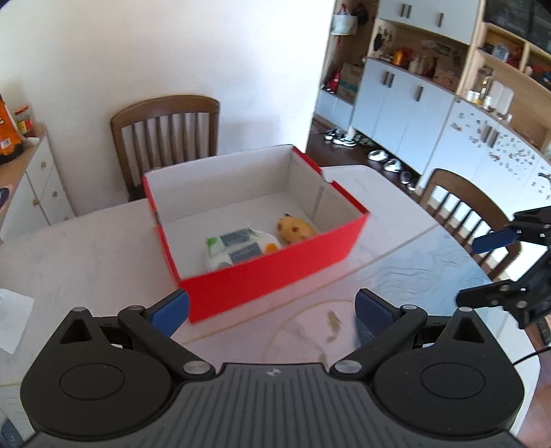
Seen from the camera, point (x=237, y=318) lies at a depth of 332 millimeters.
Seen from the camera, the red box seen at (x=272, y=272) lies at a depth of 316 millimeters.
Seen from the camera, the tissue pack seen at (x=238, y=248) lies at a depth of 353 millimeters.
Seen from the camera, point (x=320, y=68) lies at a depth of 1106 millimeters.
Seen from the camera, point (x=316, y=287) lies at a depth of 385 millimeters.
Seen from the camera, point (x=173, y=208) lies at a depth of 423 millimeters.
